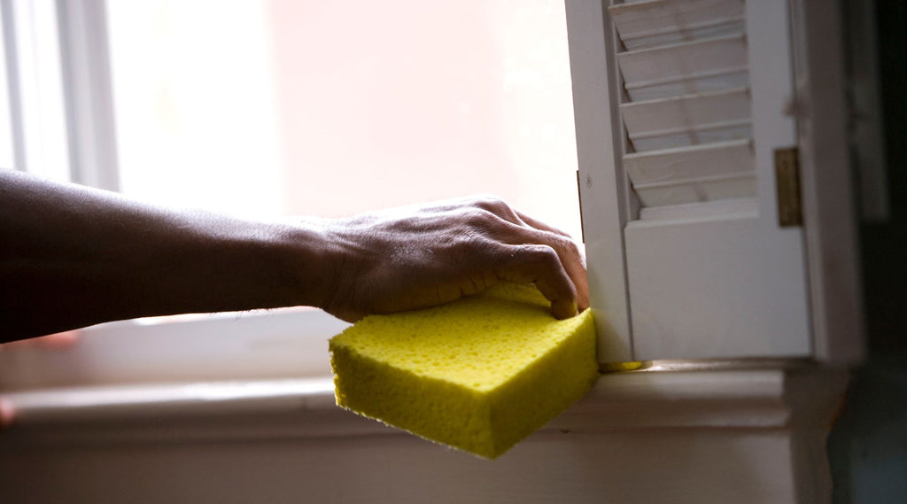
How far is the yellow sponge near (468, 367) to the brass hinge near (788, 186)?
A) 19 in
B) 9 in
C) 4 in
B)
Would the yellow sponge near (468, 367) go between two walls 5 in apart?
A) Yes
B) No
A)
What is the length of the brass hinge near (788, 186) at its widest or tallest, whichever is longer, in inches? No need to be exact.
2 in
